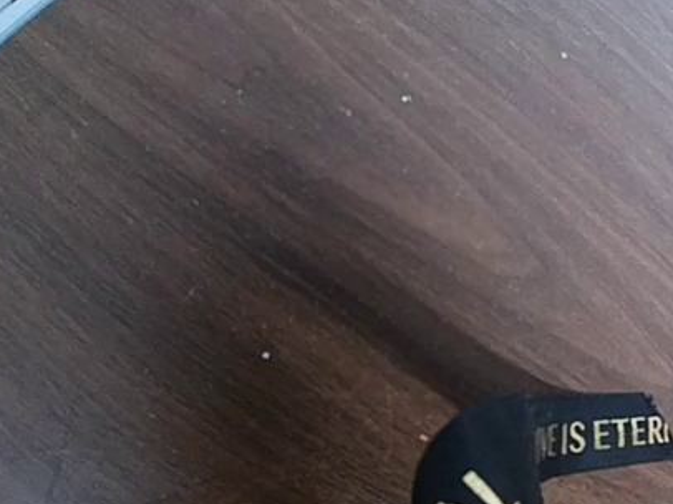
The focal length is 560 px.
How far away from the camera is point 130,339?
0.131 m

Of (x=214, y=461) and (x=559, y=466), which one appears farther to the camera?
(x=559, y=466)

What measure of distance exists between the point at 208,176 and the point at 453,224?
7.4cm

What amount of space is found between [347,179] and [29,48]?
4.26 inches

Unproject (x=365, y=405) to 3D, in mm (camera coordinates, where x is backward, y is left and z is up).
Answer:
(-141, -7, -40)

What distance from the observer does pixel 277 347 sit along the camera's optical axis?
0.460 feet

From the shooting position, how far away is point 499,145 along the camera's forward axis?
184 mm

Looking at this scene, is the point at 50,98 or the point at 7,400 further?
the point at 50,98

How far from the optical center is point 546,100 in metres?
0.199

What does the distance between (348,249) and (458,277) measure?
3.4cm

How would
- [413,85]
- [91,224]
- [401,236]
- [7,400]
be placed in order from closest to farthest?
[7,400] → [91,224] → [401,236] → [413,85]

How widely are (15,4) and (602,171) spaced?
0.713ft

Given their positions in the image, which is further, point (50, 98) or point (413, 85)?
point (413, 85)

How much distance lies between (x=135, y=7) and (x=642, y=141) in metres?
0.203

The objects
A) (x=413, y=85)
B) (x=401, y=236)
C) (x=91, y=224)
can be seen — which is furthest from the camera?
(x=413, y=85)

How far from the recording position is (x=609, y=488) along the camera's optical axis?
5.96 inches

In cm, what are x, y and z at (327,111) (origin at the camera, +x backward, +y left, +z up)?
(-16.8, 0.3, 4.3)

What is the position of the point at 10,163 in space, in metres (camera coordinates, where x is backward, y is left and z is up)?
(-0.136, 0.090, 0.026)

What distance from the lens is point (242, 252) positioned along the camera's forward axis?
14.6cm

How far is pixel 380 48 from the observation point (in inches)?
7.21

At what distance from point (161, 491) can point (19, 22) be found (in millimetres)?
146

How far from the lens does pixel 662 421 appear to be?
0.166m

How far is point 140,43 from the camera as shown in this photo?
159 millimetres
